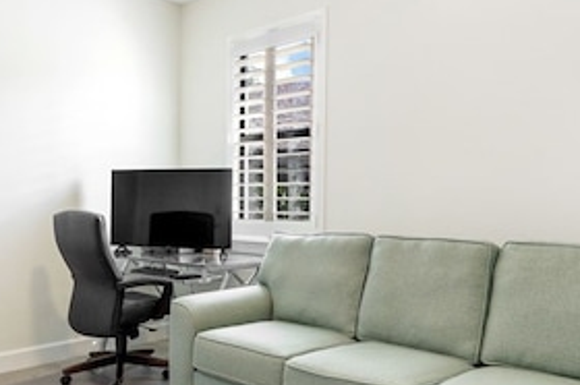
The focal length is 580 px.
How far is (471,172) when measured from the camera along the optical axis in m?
3.03

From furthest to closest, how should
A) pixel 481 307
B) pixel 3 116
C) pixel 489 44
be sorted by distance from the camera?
pixel 3 116 > pixel 489 44 > pixel 481 307

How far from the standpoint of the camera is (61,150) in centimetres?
393

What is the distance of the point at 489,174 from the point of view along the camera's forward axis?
9.73 ft

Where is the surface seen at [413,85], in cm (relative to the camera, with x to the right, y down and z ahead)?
(68, -59, 327)

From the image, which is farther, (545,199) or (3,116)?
(3,116)

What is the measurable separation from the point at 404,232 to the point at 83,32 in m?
2.63

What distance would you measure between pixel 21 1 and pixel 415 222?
286 centimetres

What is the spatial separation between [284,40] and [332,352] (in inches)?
92.0

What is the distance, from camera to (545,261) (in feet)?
7.71

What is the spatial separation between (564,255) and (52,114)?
10.5 feet

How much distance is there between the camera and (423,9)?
3.24 metres

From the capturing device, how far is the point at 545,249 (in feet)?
7.83

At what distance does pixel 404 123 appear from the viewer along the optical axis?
330 cm

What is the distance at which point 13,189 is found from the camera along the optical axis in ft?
12.0

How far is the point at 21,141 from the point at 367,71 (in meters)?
2.25

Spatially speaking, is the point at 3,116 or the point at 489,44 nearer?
the point at 489,44

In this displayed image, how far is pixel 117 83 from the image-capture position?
4286 mm

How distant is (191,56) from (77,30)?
3.10ft

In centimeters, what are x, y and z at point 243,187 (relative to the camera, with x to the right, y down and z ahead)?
(-35, -4, 430)

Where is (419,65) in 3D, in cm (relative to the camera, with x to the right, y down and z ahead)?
(71, -70, 325)

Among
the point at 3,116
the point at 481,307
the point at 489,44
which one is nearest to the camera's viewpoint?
the point at 481,307
